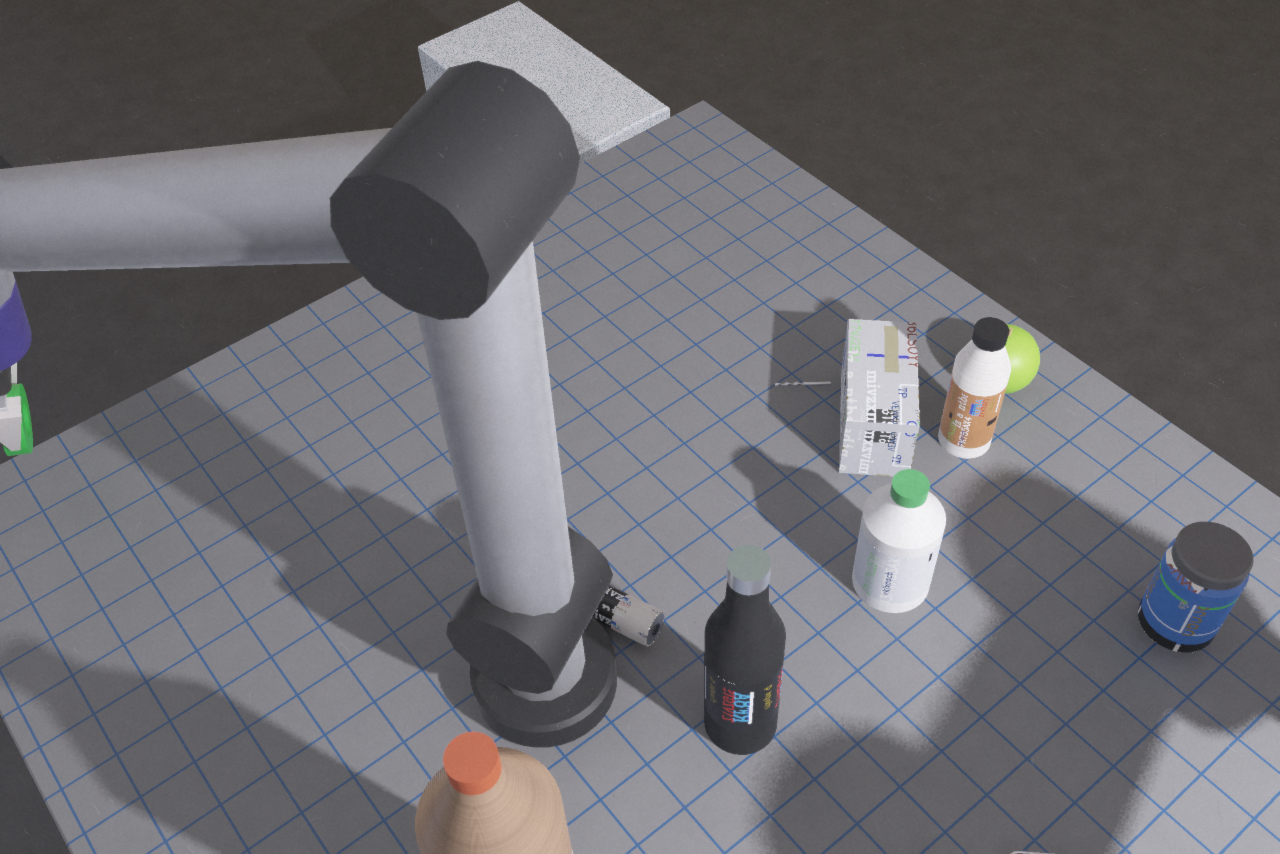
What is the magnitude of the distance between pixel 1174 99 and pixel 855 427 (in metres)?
2.178

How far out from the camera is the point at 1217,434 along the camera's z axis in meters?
2.255

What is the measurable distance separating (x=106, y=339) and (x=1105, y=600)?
2077 millimetres

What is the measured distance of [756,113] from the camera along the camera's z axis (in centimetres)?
291.9

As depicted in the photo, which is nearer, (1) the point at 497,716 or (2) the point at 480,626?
(2) the point at 480,626

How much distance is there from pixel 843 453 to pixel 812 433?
63mm

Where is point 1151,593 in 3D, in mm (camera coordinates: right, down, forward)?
(424, 138, 1040)

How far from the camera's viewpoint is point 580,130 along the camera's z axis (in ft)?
7.037

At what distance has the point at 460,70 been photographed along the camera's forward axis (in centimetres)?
65.0

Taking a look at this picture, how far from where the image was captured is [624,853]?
961 mm

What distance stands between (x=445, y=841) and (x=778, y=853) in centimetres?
34.1

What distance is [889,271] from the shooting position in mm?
1367

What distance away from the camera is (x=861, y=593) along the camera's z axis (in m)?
1.095

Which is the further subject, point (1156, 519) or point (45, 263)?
point (1156, 519)

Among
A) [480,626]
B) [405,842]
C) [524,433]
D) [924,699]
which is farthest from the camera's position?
[924,699]

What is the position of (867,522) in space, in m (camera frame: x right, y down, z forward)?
(0.187, 0.079, 1.032)

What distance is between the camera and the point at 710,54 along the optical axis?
3.080 meters
